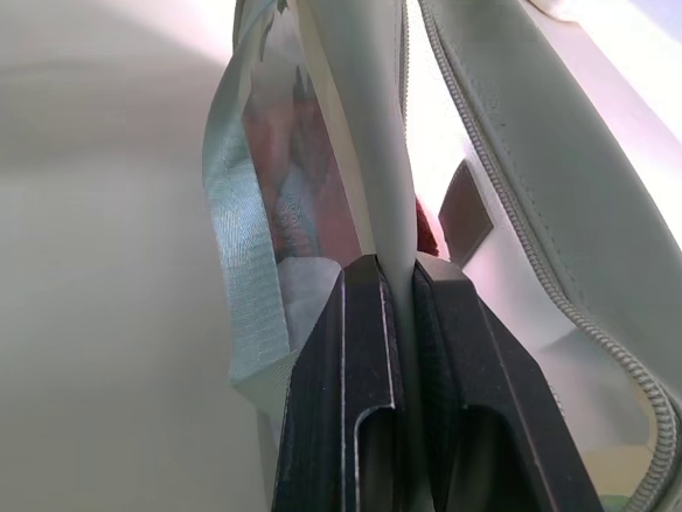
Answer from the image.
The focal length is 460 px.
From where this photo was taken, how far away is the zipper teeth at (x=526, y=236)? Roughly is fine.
Looks like 0.10 m.
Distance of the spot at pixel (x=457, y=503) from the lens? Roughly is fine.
0.06 m from the camera.
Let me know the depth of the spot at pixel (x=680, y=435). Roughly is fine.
That's 0.08 m.
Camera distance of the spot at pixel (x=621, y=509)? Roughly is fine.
Roughly 0.08 m.
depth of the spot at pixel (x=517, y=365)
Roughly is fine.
That's 0.06 m.
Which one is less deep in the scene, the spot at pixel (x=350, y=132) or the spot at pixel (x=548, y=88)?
The spot at pixel (x=350, y=132) sits closer.
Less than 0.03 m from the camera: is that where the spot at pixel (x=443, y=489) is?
Nope.
